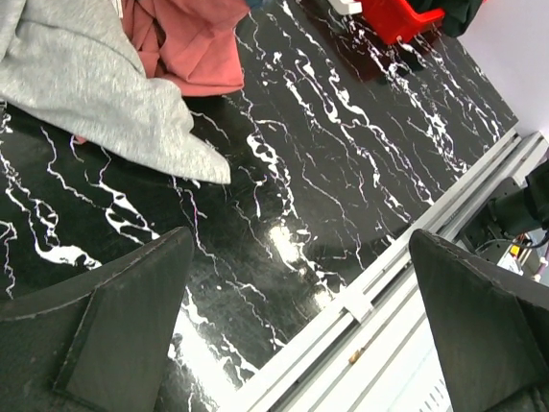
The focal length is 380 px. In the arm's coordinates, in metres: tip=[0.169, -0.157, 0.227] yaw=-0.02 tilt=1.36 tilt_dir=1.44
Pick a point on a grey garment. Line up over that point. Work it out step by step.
Grey garment: pixel (71, 68)
Spot straight below the gripper: (186, 308)
Error right in the image ≈ -0.131 m
Error up in the image ≈ 0.170 m
Image right, in the arm's axes = (cos(yaw), sin(yaw)) = (cos(-0.02), sin(-0.02)) = (1.000, -0.020)
Image up, in the arm's axes = (-sin(yaw), cos(yaw)) = (0.020, 1.000)
Move = error right × image right + error up × image up = -0.131 × (1.000, -0.020) + 0.170 × (0.020, 1.000) = (-0.128, 0.173) m
Goal = tip + move = (0.169, -0.157) + (-0.128, 0.173) = (0.041, 0.016) m
Length of the move = √((-0.128)² + 0.173²) = 0.215 m
Lined up before the move (within 0.02 m)? 0.215 ≥ 0.02, so no
